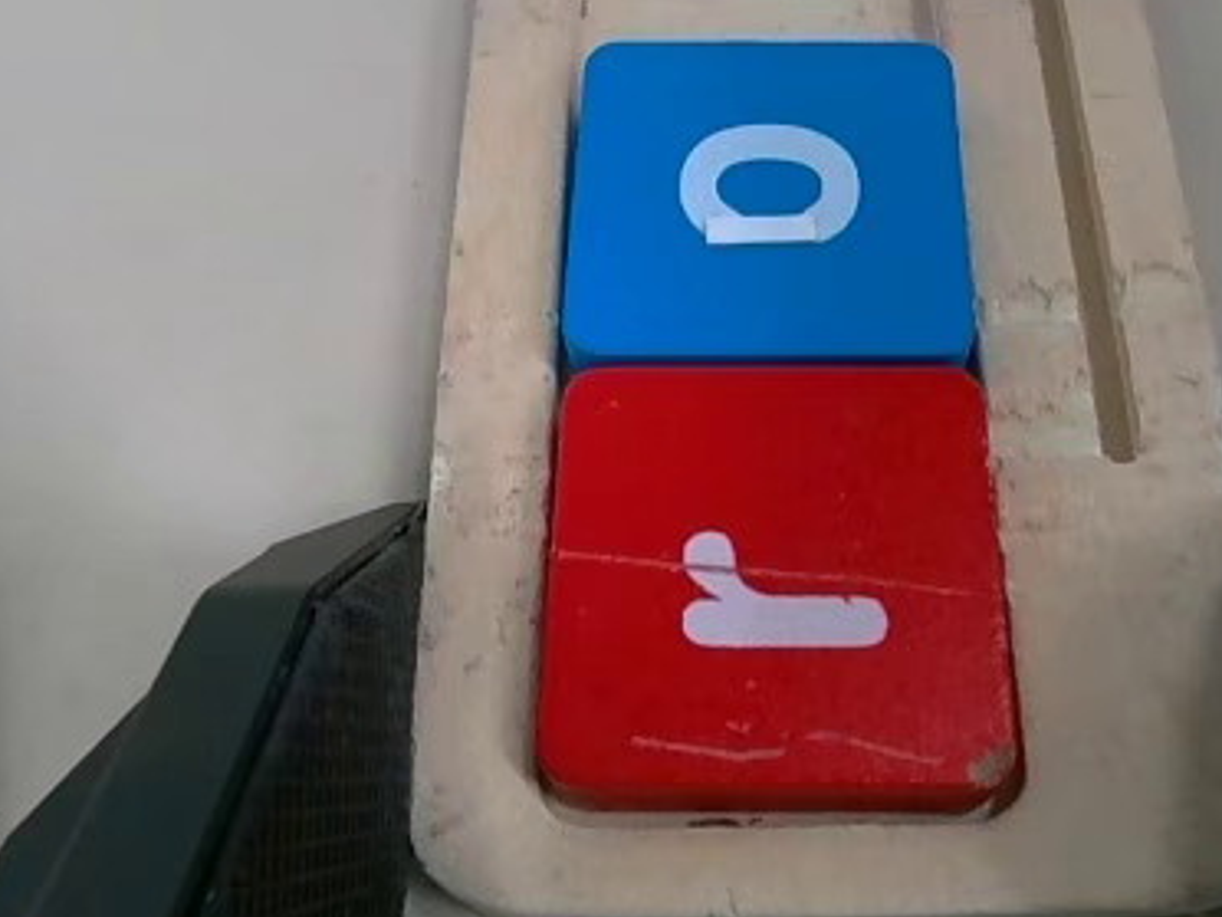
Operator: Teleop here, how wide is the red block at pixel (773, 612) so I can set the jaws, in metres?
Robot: 0.032 m
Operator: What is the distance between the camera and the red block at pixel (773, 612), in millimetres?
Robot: 90 mm
